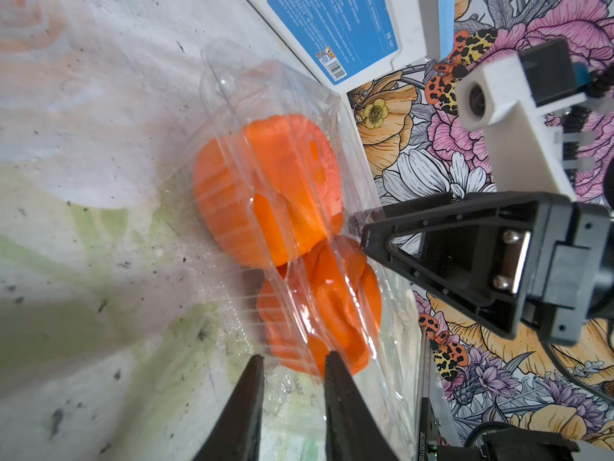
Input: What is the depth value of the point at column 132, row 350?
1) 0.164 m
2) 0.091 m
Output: 2
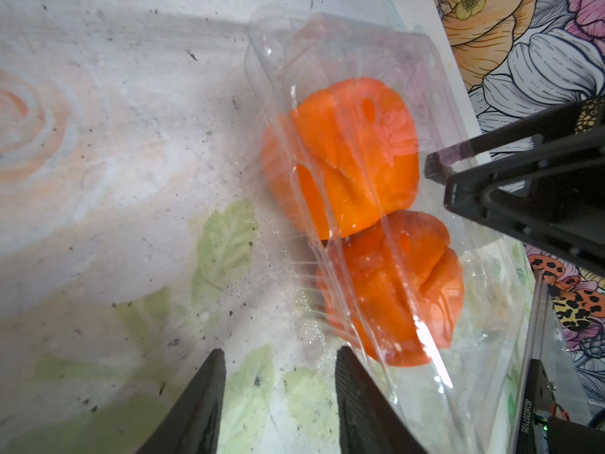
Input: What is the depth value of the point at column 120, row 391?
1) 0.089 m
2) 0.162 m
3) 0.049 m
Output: 1
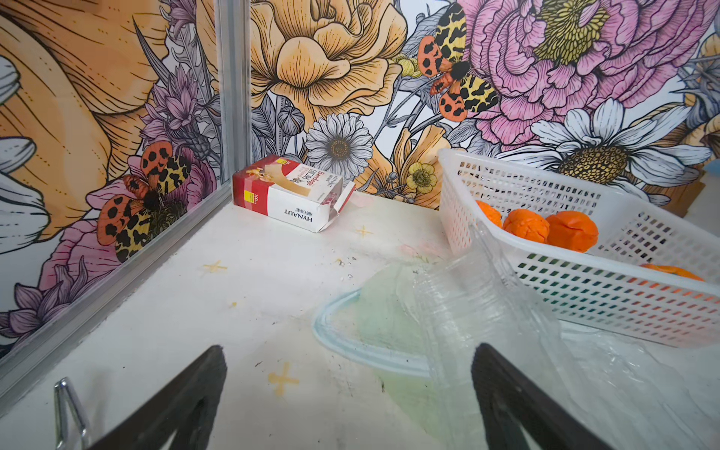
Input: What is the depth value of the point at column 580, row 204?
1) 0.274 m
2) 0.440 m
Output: 2
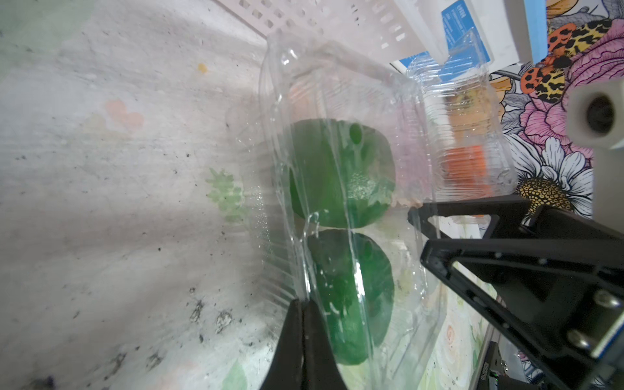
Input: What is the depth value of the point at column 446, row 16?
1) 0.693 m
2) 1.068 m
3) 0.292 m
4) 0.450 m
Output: 3
